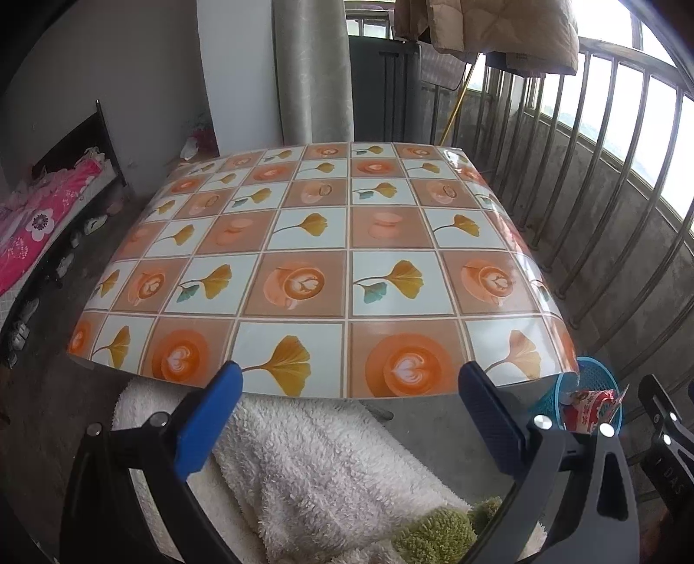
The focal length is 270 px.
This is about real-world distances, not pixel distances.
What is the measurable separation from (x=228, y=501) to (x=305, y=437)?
10.2cm

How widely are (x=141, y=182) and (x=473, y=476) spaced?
2479 mm

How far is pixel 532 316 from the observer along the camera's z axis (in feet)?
0.700

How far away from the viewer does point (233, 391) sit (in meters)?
0.098

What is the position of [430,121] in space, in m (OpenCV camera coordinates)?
(0.495, -1.011, 1.297)

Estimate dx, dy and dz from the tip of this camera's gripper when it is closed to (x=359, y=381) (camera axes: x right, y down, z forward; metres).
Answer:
(0.009, 0.030, 0.055)

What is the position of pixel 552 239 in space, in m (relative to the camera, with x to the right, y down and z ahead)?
(0.892, -0.227, 0.893)

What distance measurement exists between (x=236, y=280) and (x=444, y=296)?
0.206m

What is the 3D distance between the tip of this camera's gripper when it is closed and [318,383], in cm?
6.7

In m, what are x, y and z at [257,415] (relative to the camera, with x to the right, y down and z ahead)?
(-0.069, 0.096, 0.181)

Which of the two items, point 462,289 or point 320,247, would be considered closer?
point 462,289

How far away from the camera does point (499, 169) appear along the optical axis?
1.240 metres

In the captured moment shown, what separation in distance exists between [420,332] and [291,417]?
122 millimetres

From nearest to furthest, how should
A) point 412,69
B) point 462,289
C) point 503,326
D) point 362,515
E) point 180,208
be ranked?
1. point 362,515
2. point 503,326
3. point 462,289
4. point 180,208
5. point 412,69

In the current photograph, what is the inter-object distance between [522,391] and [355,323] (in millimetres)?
655

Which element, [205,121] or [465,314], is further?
[205,121]

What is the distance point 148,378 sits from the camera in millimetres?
205

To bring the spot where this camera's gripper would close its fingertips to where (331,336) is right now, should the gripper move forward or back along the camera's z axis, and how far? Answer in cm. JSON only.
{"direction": "forward", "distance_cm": 8.1}

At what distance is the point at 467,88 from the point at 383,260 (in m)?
1.585

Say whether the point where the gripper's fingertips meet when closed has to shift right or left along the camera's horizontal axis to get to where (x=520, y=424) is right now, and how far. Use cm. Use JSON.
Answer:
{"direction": "right", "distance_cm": 5.4}

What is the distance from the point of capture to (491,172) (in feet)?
4.325

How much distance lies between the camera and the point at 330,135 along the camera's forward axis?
838 mm

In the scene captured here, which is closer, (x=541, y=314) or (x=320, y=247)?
(x=541, y=314)

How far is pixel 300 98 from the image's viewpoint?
0.707 metres

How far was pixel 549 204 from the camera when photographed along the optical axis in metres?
0.853

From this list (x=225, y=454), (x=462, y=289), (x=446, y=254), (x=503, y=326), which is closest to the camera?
(x=225, y=454)

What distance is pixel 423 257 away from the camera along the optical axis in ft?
0.903
